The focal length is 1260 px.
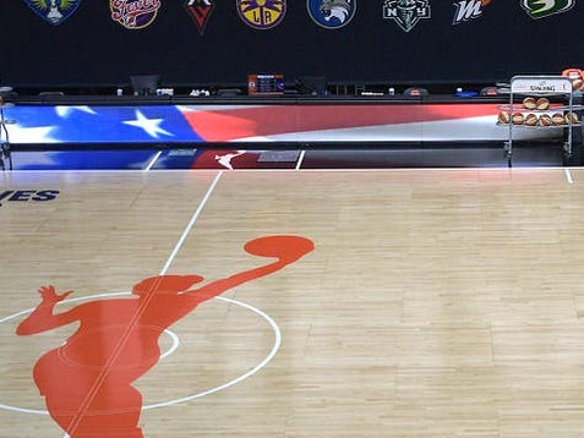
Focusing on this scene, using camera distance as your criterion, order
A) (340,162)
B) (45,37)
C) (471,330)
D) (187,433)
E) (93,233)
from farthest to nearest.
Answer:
1. (45,37)
2. (340,162)
3. (93,233)
4. (471,330)
5. (187,433)

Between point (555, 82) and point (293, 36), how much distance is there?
555 centimetres

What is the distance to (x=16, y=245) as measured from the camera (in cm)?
1557

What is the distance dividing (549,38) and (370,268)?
9.34 m

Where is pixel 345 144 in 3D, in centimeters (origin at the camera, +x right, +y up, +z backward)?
(86, 118, -2004)

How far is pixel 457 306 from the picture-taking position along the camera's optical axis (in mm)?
13058

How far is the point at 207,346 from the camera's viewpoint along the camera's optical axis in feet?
40.3

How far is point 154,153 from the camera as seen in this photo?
20.0 m

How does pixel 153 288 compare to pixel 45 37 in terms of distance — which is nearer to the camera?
pixel 153 288

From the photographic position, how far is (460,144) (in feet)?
64.8

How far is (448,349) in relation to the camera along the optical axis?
12.0 meters

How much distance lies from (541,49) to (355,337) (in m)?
11.2

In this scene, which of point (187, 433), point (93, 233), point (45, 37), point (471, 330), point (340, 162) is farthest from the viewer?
point (45, 37)

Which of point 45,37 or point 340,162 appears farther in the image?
point 45,37

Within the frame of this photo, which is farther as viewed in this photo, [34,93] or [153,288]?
[34,93]

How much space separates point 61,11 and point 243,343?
11.9 meters

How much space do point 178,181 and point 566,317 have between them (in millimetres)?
7346

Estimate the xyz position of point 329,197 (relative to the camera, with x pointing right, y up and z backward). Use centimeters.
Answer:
(52, 29, -1714)

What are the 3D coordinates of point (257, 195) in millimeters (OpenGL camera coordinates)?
(-465, 327, -17428)

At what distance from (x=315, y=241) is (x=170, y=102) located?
581 cm

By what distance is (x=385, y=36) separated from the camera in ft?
73.1

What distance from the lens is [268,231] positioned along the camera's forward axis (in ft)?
51.6

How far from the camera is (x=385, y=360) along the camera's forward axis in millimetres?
11840
